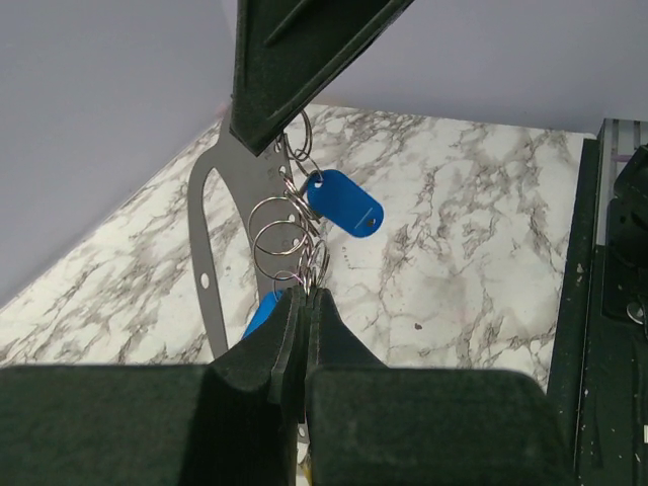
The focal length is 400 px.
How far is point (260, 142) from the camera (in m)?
0.151
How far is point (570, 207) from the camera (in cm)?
55.0
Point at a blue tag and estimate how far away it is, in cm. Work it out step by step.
Location: (336, 196)
Edge pixels: (310, 178), (377, 228)
Size in the image = sqrt((377 - 310)^2 + (228 - 178)^2) = 84 px
True size ≈ 4.0 cm
Depth = focal length * true size / size in the image = 400 * 4.0 / 84 = 19.0 cm
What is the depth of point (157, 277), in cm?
57.7
